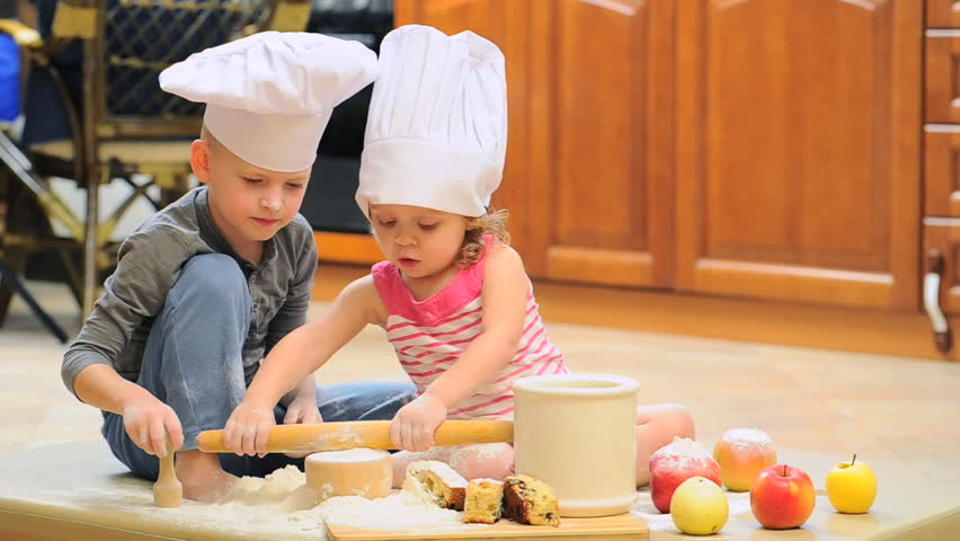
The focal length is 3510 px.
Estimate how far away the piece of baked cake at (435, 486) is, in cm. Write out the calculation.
Edge pixels: (406, 469), (465, 497)
Actual size ≈ 7.7 cm
Apparent size = √((465 − 406)² + (497 − 469)²) = 65 px
Distance = focal length × actual size / apparent size = 3510 × 7.7 / 65 = 415.8 cm
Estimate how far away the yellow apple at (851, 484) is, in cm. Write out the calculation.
Edge pixels: (853, 454), (853, 514)
Actual size ≈ 7.2 cm
Apparent size = 514 − 454 = 60 px
Distance = focal length × actual size / apparent size = 3510 × 7.2 / 60 = 421.2 cm
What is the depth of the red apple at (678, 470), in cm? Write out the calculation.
Edge pixels: (651, 498), (717, 463)
Actual size ≈ 9.1 cm
Apparent size = √((717 − 651)² + (498 − 463)²) = 75 px
Distance = focal length × actual size / apparent size = 3510 × 9.1 / 75 = 425.9 cm
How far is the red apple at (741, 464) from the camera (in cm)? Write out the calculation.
Edge pixels: (744, 428), (744, 492)
Actual size ≈ 8.0 cm
Apparent size = 492 − 428 = 64 px
Distance = focal length × actual size / apparent size = 3510 × 8.0 / 64 = 438.8 cm
